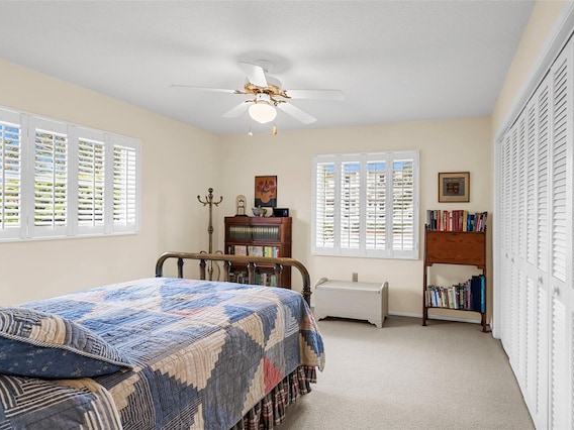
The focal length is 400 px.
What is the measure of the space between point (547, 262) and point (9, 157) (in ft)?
12.4

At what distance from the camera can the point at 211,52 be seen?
2919mm

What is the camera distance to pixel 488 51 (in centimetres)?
288

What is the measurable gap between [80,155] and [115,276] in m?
1.28

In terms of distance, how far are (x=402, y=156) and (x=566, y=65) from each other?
11.0 ft

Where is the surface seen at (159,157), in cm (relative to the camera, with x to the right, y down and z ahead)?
(-154, -69, 479)

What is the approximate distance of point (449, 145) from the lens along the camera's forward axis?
16.1 feet

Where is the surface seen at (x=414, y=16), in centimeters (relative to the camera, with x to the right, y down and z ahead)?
(77, -119, 239)

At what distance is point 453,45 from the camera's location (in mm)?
2785

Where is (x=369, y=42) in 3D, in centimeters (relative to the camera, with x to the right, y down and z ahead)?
(57, -119, 274)

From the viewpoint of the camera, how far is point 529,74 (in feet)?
7.62

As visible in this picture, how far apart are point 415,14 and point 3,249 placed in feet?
11.3

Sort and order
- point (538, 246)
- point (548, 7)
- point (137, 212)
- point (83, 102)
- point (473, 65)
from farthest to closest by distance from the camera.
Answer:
point (137, 212)
point (83, 102)
point (473, 65)
point (538, 246)
point (548, 7)

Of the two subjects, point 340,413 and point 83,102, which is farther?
point 83,102

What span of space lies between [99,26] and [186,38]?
0.55 meters

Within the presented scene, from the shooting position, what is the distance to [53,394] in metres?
1.13

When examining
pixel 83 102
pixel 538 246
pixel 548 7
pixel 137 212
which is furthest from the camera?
pixel 137 212

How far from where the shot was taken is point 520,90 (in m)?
2.58

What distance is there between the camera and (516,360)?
3050 millimetres

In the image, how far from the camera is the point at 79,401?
114 centimetres

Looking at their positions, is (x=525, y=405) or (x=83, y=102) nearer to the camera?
(x=525, y=405)

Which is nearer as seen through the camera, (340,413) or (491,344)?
(340,413)

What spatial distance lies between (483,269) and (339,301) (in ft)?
5.50
